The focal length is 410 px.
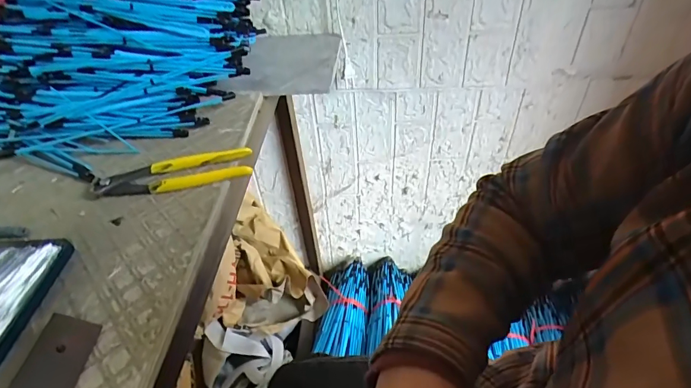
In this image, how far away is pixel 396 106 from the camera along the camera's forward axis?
2.572ft

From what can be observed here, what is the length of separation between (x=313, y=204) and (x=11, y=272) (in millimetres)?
666

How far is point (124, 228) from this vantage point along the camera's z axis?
0.403 metres

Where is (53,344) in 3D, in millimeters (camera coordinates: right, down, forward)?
(-209, 108, 296)

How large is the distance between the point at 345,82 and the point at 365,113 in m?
0.084

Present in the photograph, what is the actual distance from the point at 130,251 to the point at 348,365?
0.878 ft

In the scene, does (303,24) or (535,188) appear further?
(303,24)

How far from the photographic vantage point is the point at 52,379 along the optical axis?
0.935ft

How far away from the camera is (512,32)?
66.7cm

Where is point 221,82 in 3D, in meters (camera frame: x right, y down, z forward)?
(-0.163, -0.147, 0.545)

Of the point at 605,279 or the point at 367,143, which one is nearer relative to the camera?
the point at 605,279

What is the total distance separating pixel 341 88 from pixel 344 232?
1.338ft

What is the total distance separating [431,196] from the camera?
0.938 meters

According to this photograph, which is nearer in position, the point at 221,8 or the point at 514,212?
the point at 514,212

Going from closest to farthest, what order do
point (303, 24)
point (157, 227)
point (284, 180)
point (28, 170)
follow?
point (157, 227), point (28, 170), point (303, 24), point (284, 180)

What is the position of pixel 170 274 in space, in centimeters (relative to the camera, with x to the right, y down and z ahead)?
(-15.0, 6.9, 35.6)

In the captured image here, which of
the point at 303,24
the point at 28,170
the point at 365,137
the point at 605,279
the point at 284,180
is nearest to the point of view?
the point at 605,279

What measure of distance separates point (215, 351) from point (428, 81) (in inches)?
26.91

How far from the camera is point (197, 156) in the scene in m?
0.455

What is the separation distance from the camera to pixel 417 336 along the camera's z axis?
24.8 centimetres

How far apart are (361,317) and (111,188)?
2.223ft

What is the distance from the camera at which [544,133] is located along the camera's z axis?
31.28 inches

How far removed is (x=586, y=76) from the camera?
0.713m
